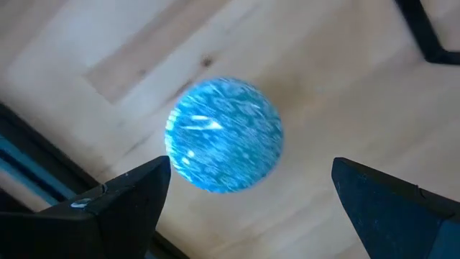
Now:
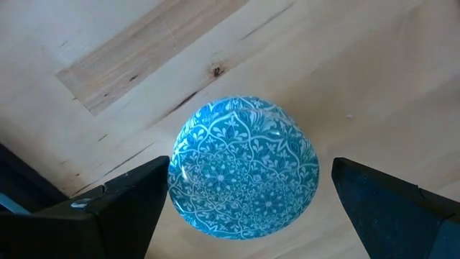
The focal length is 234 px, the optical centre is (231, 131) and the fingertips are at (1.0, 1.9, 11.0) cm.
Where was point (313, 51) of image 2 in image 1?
[279, 39]
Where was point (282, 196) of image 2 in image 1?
[256, 149]
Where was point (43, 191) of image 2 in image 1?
[74, 172]
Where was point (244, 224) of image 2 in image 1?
[229, 176]
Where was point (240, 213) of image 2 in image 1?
[225, 165]
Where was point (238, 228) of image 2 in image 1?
[224, 179]
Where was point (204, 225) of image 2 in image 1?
[198, 179]
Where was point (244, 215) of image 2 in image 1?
[228, 167]
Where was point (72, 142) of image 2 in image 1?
[96, 128]
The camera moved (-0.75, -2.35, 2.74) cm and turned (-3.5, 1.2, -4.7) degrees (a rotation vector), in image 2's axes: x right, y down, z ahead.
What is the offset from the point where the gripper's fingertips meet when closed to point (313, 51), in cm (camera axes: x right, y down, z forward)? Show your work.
Same point in image 1: (279, 39)
Lens distortion: small
Corrected for the turn = (279, 39) rotated by (3.5, -1.2, 4.7) degrees = (283, 27)
Disparity in x = 283 − 313 = -30 px
Pixels from centre = 283 − 231 = 52 px
Depth = (focal length × move right − pixels from centre × move ahead) / disparity = (234 × (-0.75) − 52 × 2.74) / (-30) = (-175.5 − 142.48) / (-30) = -317.98 / (-30) = 10.6 cm
Right of the camera = (x − centre x) × depth / focal length = (313 − 231) × 10.6 / 234 = 3.7 cm
Down from the camera = (y − centre y) × depth / focal length = (51 − 131) × 10.6 / 234 = -3.6 cm
From the fingertips = (right, down, depth) − fingertips = (3.7, -3.6, 10.6) − (1.0, 1.9, 11.0) = (2.7, -5.5, -0.4) cm
Between the fingers? no
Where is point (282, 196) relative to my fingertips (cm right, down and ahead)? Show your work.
Same point in image 1: (256, 149)
Lens distortion: small
Corrected for the turn = (256, 149) rotated by (3.5, -1.2, 4.7) degrees = (250, 136)
Disparity in y = 136 − 196 = -60 px
Pixels from centre = 136 − 131 = 5 px
Depth = (focal length × move down − pixels from centre × move ahead) / disparity = (234 × (-2.35) − 5 × 2.74) / (-60) = (-549.9 − 13.7) / (-60) = -563.6 / (-60) = 9.4 cm
Right of the camera = (x − centre x) × depth / focal length = (282 − 231) × 9.4 / 234 = 2.0 cm
Down from the camera = (y − centre y) × depth / focal length = (196 − 131) × 9.4 / 234 = 2.6 cm
From the fingertips = (right, down, depth) − fingertips = (2.0, 2.6, 9.4) − (1.0, 1.9, 11.0) = (1.0, 0.7, -1.6) cm
Between the fingers? yes
